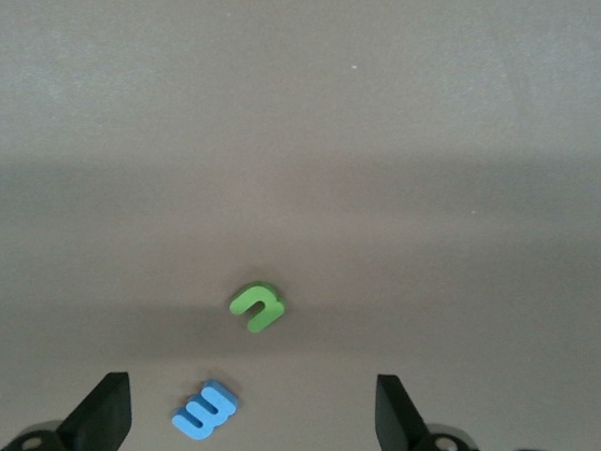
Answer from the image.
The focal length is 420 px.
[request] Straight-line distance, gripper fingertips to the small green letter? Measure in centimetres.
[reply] roughly 7.1 cm
